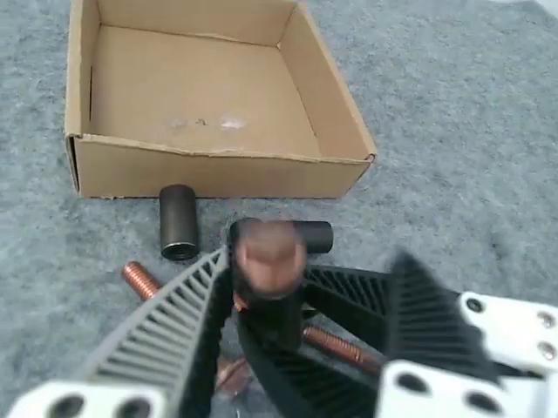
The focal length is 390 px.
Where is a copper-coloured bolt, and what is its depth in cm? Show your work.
Position in the image: (270, 252)
Opposite edges: (270, 221), (270, 294)
Size in pixels = 294 − 221 = 73 px
Physical size ≈ 2.2 cm
Distance = focal length × physical size / size in pixels = 390 × 2.2 / 73 = 11.8 cm
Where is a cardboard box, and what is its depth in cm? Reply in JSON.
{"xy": [171, 89], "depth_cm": 28.7}
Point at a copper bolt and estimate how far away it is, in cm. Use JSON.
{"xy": [318, 337], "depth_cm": 19.5}
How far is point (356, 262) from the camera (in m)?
0.25
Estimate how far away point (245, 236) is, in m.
0.12
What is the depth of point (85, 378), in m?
0.08
